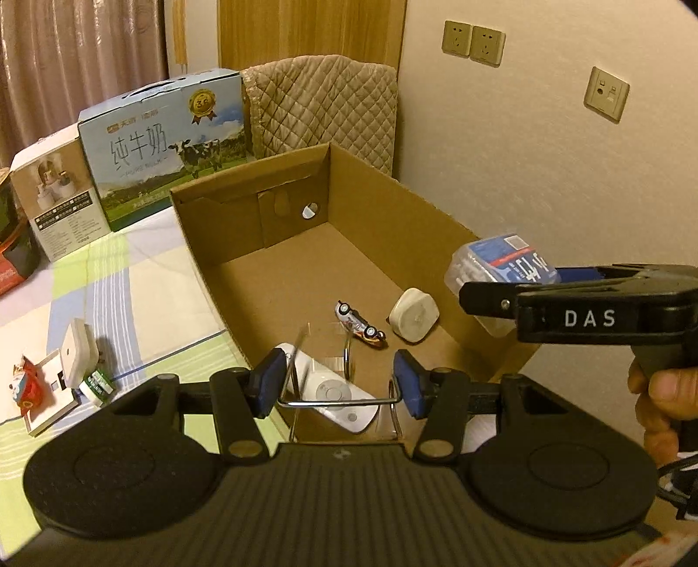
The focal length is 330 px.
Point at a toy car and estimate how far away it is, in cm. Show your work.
Location: (360, 325)
Endpoints: (335, 307), (383, 347)
Apparent size = sqrt((383 - 335)^2 + (347 - 307)^2) = 62 px
Real size ≈ 6.5 cm
Distance = focal length * real size / apparent size = 330 * 6.5 / 62 = 34.6 cm
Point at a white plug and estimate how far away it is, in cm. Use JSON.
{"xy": [413, 314], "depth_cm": 32.2}
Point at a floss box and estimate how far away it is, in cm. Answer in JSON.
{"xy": [506, 266], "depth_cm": 17.3}
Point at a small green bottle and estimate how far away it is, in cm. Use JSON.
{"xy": [96, 382], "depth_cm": 25.1}
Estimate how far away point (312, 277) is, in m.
0.402
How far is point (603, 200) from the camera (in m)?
0.488
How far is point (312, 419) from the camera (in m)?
0.271
